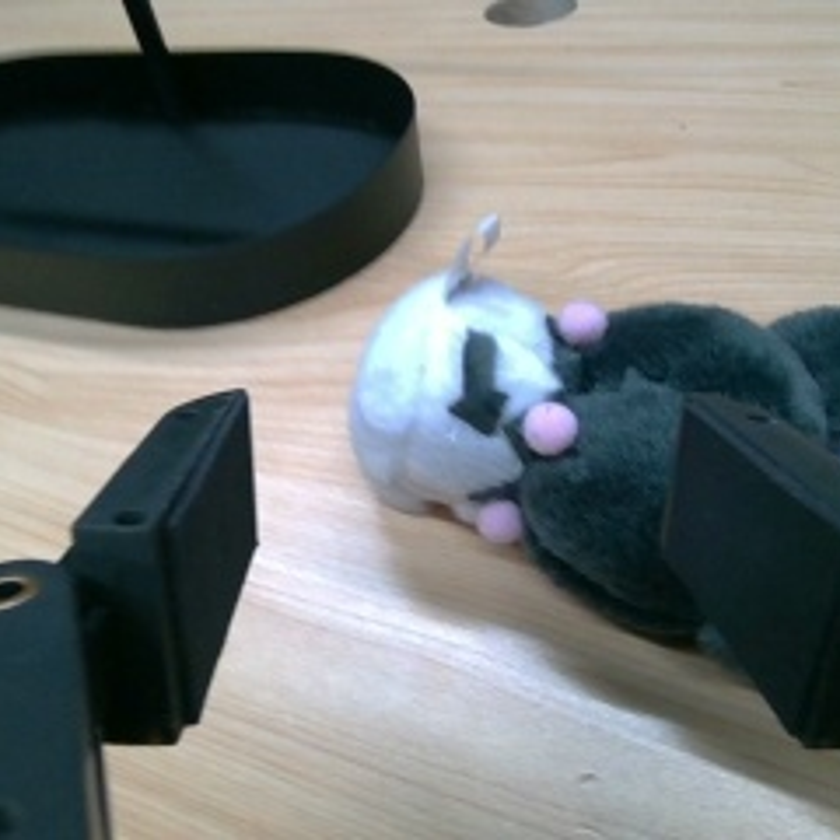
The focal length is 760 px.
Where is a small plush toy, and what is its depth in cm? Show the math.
Position in the image: (516, 407)
Edges: (619, 622), (677, 305)
Size in pixels = √((677 − 619)² + (622 − 305)²) = 322 px
Physical size ≈ 6.7 cm
Distance from the camera = focal length × physical size ÷ size in pixels = 760 × 6.7 ÷ 322 = 15.8 cm
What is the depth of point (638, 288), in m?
0.24
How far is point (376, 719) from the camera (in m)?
0.16
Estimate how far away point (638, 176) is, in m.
0.28
